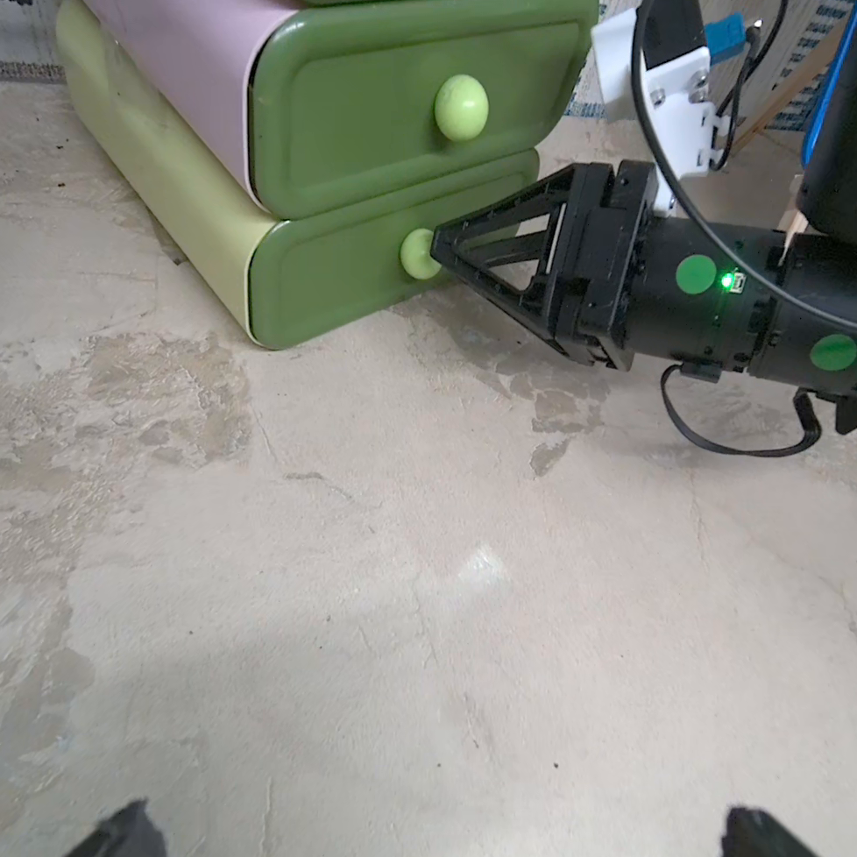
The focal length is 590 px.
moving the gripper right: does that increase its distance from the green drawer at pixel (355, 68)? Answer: Yep.
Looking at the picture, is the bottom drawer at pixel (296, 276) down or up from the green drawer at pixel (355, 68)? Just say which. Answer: down
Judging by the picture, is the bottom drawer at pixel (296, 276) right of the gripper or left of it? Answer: left
